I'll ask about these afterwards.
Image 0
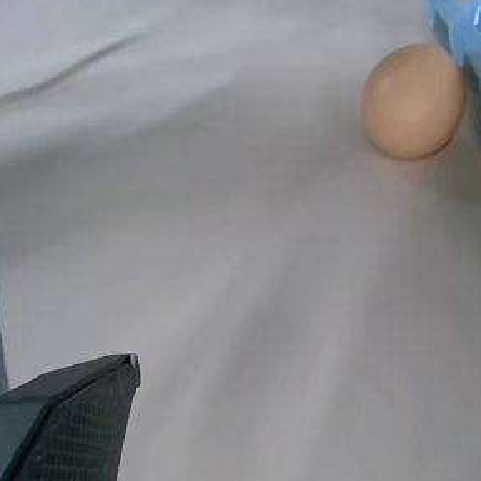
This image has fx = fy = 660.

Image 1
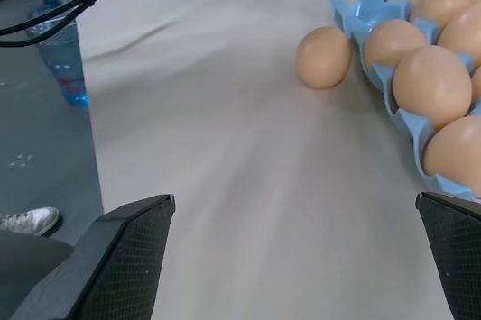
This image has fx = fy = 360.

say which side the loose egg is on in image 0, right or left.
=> Right.
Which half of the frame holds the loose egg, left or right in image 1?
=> Right.
